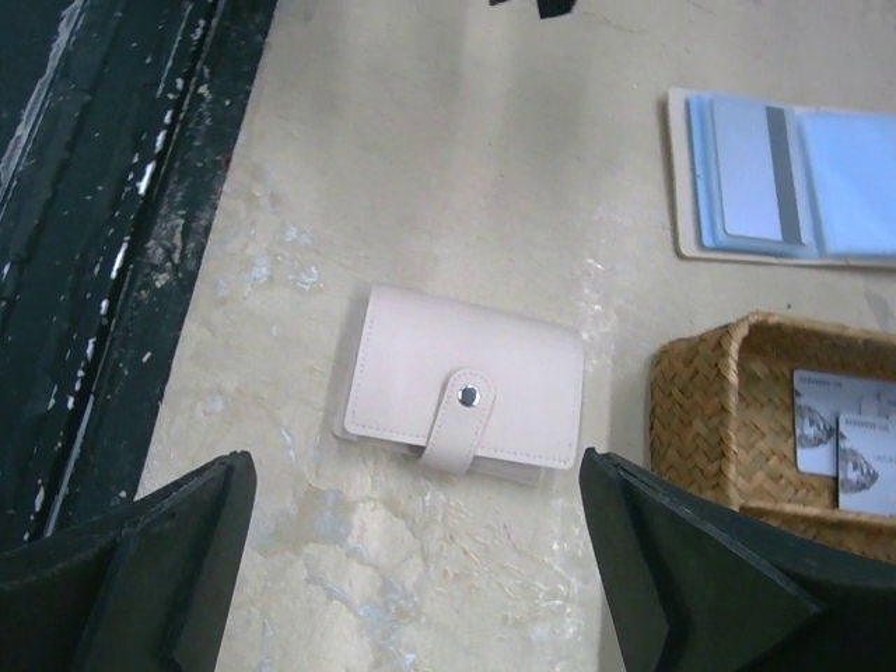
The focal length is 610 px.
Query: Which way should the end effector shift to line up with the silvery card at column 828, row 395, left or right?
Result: right
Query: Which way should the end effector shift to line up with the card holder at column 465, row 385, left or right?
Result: right
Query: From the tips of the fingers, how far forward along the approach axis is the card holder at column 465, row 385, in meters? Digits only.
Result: 0.105
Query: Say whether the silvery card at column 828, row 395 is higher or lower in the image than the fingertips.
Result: higher
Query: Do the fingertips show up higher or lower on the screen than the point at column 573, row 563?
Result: higher
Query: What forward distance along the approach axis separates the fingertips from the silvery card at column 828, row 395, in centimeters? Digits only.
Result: 13.1
